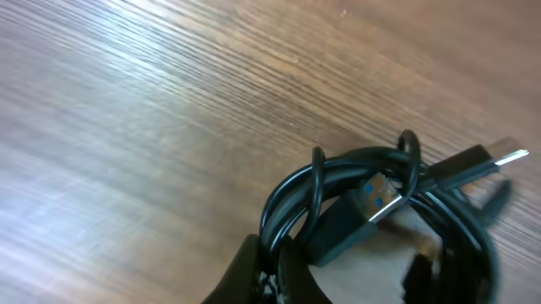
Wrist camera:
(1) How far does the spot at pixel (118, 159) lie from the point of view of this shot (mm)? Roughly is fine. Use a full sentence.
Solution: The spot at pixel (118, 159) sits 138 mm from the camera.
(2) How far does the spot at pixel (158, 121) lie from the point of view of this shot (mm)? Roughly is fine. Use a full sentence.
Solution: The spot at pixel (158, 121) sits 137 mm from the camera.
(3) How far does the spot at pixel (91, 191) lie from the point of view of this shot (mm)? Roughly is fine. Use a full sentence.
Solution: The spot at pixel (91, 191) sits 139 mm from the camera.
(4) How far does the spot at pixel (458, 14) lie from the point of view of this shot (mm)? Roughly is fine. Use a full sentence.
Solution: The spot at pixel (458, 14) sits 138 mm from the camera.
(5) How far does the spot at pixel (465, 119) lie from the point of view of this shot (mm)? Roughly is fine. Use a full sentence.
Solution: The spot at pixel (465, 119) sits 142 mm from the camera.
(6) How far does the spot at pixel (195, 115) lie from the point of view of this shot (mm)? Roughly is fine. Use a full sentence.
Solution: The spot at pixel (195, 115) sits 137 mm from the camera.
